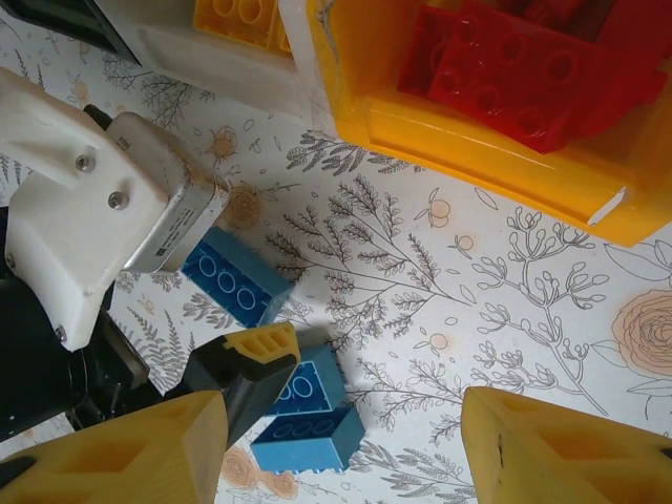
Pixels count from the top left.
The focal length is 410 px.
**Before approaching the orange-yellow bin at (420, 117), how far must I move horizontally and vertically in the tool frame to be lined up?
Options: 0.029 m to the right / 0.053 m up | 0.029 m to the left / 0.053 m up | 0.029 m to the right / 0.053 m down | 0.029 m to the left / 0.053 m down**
0.029 m to the right / 0.053 m up

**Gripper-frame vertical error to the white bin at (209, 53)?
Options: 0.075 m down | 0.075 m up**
0.075 m up

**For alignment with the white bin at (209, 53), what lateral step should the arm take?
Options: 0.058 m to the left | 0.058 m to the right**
0.058 m to the left

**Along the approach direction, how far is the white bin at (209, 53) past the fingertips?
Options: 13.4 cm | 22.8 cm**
13.4 cm

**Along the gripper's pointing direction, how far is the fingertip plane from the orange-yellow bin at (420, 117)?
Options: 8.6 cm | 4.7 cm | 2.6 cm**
8.6 cm

